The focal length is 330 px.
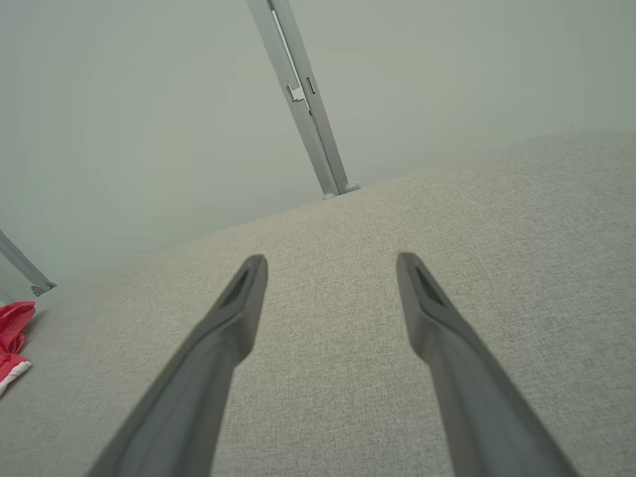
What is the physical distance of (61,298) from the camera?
1.701ft

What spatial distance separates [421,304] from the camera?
83 mm

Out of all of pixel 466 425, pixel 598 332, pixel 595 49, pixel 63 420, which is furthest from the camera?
pixel 595 49

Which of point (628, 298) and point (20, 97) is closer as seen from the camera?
point (628, 298)

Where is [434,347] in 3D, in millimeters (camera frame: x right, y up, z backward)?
(28, -26, -78)

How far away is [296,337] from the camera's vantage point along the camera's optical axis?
26.7 centimetres

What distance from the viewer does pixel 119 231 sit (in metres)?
0.881

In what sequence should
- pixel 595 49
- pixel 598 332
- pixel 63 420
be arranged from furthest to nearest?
pixel 595 49
pixel 63 420
pixel 598 332

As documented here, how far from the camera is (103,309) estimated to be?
42.9cm

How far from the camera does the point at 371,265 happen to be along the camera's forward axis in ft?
1.008

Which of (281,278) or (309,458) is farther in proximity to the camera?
(281,278)

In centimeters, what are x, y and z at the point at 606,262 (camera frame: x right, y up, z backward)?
(20.7, -1.7, -22.7)

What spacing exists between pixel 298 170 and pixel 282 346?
1.820ft

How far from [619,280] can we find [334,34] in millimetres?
605

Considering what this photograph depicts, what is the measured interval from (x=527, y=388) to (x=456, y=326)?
152 millimetres

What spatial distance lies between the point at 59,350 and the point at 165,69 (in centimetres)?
55.0

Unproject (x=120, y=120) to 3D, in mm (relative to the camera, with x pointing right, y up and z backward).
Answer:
(-437, 261, -716)

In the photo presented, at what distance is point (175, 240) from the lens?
34.92 inches

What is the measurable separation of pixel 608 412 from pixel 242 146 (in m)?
0.721

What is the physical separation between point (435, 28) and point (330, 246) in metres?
0.513

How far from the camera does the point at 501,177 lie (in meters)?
0.362

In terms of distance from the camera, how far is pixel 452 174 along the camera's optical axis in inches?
16.39

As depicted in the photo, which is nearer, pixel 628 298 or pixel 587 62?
pixel 628 298
